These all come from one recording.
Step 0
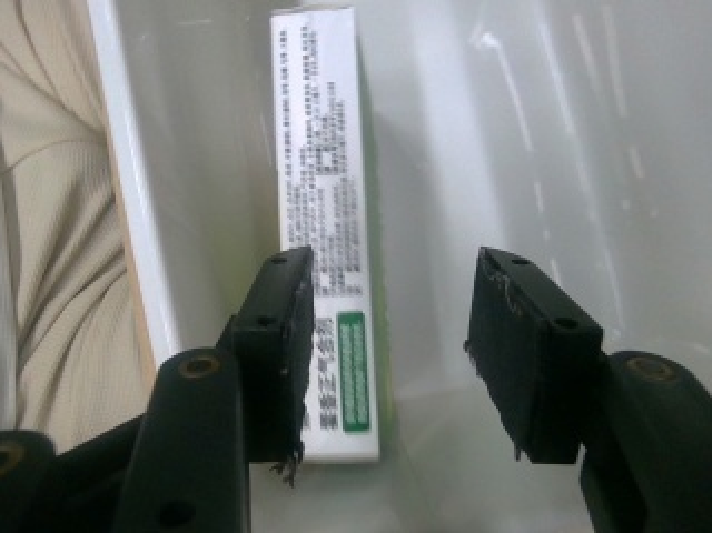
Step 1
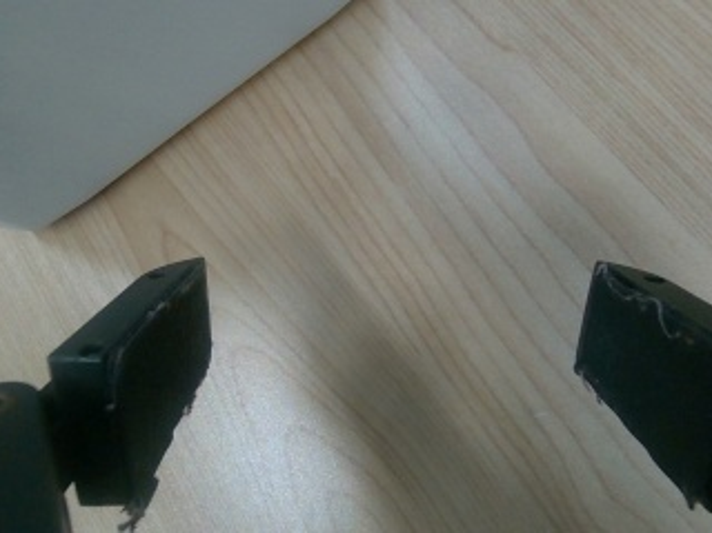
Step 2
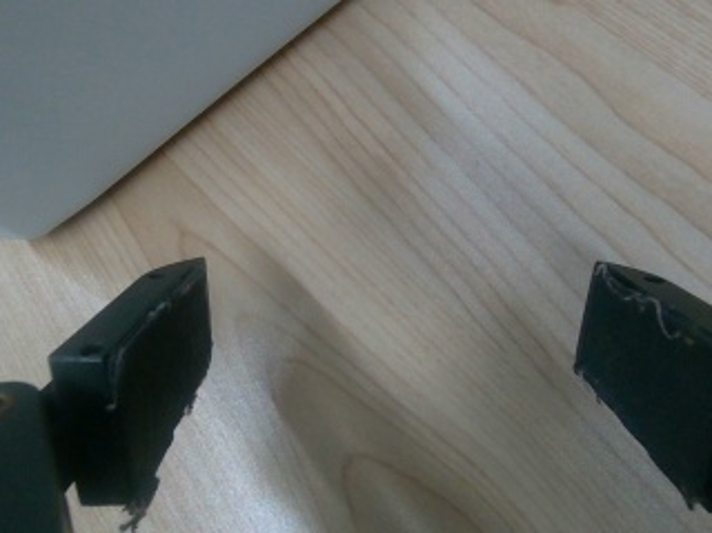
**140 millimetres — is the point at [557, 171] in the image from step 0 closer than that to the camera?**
No

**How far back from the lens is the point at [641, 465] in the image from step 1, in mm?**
135

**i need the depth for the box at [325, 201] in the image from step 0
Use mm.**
148

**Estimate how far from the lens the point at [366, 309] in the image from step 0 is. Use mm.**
145

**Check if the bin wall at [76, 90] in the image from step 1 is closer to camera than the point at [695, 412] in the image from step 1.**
No

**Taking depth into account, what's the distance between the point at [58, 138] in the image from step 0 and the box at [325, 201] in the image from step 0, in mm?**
237

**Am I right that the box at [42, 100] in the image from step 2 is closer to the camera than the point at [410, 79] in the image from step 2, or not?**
Yes

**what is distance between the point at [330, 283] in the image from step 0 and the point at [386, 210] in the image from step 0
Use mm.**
108

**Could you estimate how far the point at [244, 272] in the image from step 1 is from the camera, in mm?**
155

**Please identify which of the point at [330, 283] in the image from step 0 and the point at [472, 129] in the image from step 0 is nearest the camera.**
point at [330, 283] in the image from step 0

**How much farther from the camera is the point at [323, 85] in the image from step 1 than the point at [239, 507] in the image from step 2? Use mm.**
53

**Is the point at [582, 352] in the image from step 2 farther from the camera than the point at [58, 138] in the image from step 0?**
No

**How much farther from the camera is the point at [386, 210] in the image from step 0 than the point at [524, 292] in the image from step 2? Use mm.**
128

